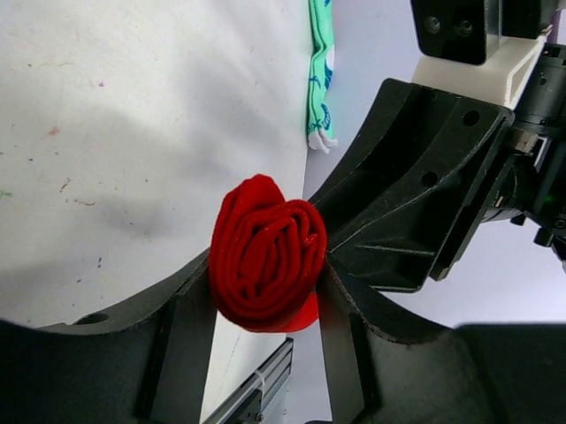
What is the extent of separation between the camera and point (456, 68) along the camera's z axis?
18.0 centimetres

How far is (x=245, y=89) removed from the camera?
1.212 ft

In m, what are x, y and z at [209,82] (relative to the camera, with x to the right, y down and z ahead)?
(-0.063, -0.114, 0.299)

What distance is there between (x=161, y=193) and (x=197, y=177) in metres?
0.05

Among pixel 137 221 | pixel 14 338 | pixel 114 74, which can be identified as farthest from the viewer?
pixel 137 221

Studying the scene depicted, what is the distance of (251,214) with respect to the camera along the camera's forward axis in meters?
0.12

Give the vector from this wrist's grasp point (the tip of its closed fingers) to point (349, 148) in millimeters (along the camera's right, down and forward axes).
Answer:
(43, -53, 39)

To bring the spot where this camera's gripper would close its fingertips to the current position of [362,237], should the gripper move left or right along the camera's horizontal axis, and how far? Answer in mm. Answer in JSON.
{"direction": "right", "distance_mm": 43}

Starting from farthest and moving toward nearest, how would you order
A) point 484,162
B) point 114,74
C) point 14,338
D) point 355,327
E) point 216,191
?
point 216,191, point 114,74, point 484,162, point 355,327, point 14,338

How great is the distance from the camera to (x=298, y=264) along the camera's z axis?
117 millimetres

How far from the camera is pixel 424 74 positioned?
192 millimetres

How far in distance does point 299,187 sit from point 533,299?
43.2cm

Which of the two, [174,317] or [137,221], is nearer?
[174,317]

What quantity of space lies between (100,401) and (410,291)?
161mm

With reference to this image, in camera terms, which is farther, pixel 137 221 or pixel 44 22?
pixel 137 221

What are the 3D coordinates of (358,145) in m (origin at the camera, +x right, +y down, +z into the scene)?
(0.041, -0.037, 0.187)

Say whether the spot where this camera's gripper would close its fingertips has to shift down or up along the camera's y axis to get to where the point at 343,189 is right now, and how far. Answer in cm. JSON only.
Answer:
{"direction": "up", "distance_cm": 3.1}

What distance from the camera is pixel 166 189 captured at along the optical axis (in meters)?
0.26

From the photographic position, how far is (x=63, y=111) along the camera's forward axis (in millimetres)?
173

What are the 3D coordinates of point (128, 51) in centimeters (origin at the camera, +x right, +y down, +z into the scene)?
(-9.4, -10.0, 21.0)

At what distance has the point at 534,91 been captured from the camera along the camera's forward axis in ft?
0.67

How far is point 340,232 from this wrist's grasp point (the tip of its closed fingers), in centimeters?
3.5

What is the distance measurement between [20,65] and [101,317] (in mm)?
140

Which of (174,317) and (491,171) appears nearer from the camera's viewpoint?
(174,317)

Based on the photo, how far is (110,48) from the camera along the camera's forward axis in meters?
0.20

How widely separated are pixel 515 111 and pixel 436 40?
0.08m

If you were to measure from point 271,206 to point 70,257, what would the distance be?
12.6 centimetres
